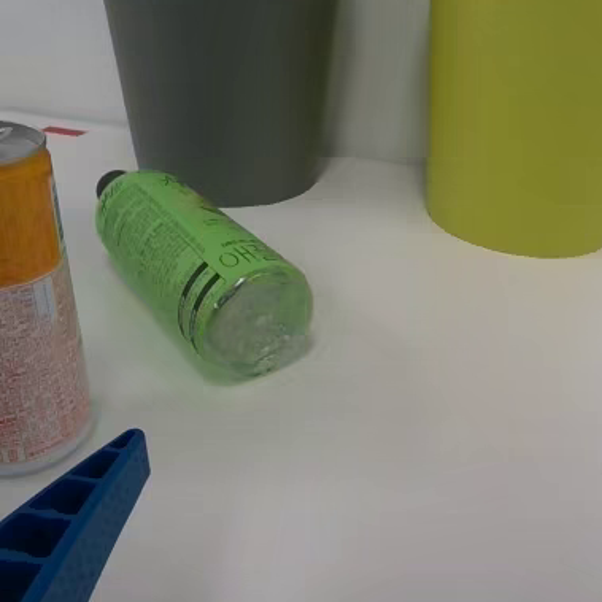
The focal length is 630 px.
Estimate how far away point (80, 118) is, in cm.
69.1
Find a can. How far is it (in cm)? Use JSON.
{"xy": [43, 380], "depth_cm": 23.7}
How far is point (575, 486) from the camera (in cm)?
27.2
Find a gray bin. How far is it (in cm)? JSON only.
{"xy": [223, 30], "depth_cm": 43.7}
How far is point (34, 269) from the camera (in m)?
0.218
